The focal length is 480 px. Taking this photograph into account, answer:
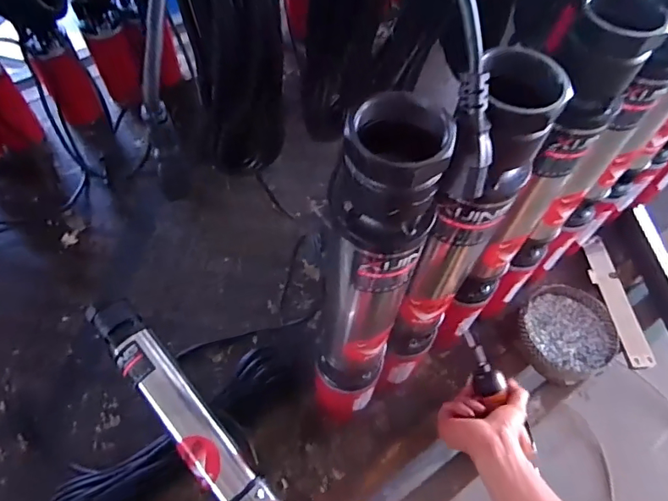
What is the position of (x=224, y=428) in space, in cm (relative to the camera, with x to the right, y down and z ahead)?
(-13.7, 22.3, 59.7)

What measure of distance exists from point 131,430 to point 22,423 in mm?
146

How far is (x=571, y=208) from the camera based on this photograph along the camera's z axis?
0.534 metres

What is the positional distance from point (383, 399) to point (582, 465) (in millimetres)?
1094

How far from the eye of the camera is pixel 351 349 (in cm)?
43.8

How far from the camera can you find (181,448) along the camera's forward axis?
56.7 cm

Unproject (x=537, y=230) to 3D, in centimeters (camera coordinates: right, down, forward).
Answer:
(24.3, -2.4, 58.1)

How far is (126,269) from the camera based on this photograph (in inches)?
30.31

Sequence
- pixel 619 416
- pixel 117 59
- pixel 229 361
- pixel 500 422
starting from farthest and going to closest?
pixel 619 416
pixel 117 59
pixel 229 361
pixel 500 422

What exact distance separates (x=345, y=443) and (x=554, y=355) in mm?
338

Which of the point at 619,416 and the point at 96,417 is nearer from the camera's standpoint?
the point at 96,417

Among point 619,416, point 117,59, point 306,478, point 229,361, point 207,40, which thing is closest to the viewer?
point 207,40

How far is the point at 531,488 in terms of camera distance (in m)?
0.493

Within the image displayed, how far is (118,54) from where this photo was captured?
88.5 centimetres

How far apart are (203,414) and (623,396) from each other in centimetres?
147.6

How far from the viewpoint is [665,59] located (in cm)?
38.5

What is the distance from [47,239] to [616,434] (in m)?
1.631

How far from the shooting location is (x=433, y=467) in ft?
2.187

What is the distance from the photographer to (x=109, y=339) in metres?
0.610

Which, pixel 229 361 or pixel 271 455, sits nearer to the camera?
pixel 271 455

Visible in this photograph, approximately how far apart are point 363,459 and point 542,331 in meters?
0.335

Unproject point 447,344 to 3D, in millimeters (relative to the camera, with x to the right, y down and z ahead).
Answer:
(173, 143, 739)

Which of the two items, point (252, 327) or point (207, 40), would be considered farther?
point (252, 327)
